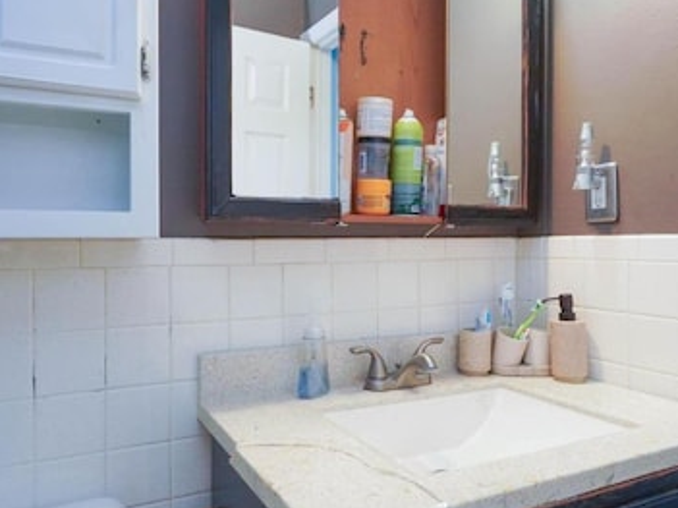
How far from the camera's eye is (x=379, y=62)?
4.17 feet

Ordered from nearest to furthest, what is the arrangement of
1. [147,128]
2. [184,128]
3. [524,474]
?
[524,474]
[147,128]
[184,128]

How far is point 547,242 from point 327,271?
0.57 metres

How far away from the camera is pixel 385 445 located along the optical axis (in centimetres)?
107

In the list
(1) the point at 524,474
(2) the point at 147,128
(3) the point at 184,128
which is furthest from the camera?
(3) the point at 184,128

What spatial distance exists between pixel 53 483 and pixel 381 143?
2.95 feet

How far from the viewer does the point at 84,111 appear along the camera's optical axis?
0.90m

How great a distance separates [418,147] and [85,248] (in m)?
0.71

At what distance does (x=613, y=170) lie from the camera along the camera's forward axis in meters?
1.20

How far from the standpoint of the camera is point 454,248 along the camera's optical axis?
1364 millimetres

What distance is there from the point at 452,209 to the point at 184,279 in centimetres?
62

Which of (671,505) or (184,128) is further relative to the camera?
(184,128)

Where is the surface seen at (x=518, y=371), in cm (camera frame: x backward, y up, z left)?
(-128, -27, -42)

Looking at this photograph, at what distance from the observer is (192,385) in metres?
1.08

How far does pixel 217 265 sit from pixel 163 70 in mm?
386

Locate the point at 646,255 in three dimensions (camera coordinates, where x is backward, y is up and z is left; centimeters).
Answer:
(-114, 0, -64)

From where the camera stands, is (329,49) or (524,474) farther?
(329,49)

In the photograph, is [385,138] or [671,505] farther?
[385,138]

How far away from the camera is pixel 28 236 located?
0.81 m

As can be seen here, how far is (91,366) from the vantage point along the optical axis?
1.00 meters

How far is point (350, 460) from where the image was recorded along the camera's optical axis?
2.59 feet

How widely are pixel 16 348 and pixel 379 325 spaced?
0.71 m

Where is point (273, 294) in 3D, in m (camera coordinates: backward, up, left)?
(-1.15, -0.08, 0.14)
